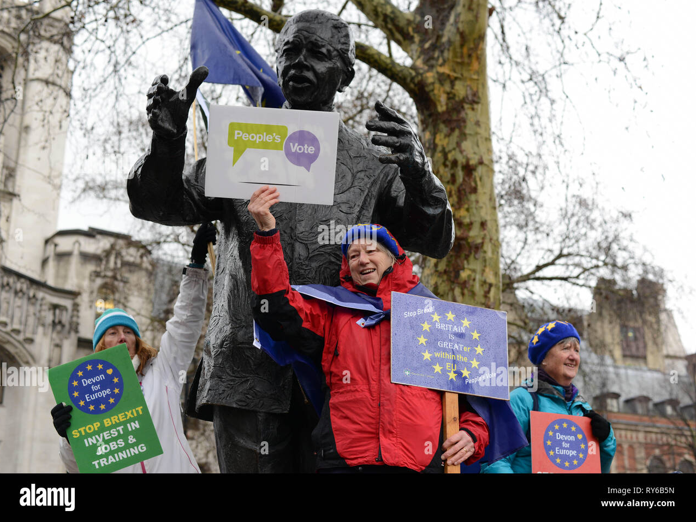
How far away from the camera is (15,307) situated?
29036mm

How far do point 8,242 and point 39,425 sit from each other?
7.07m

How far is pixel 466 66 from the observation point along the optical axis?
9.81 meters

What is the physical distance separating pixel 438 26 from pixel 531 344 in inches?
257

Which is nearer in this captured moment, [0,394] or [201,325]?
[201,325]

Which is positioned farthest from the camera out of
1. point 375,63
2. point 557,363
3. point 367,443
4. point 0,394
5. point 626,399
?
point 626,399

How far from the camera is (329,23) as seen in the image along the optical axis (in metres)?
3.56

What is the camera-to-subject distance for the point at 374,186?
11.8 ft

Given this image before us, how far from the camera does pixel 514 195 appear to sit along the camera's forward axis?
571 inches

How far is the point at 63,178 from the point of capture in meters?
18.0

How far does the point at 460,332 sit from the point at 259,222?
87 centimetres

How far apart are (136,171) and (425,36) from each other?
7471mm

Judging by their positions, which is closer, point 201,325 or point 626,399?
point 201,325

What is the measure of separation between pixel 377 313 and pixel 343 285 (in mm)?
196

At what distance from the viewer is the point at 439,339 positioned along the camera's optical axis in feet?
10.8

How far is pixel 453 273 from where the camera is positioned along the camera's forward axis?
897 cm

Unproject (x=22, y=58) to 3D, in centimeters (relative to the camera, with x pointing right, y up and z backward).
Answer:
(-436, 271, -1171)

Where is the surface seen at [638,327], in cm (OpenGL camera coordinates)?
(565, -129, -1699)

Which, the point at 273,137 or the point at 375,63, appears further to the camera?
the point at 375,63

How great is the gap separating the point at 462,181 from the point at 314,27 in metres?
5.87

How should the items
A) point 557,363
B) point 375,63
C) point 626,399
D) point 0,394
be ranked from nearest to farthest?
point 557,363, point 375,63, point 0,394, point 626,399

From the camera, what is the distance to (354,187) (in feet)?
11.7

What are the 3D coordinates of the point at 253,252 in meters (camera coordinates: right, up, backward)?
(-0.34, 0.03, -3.12)
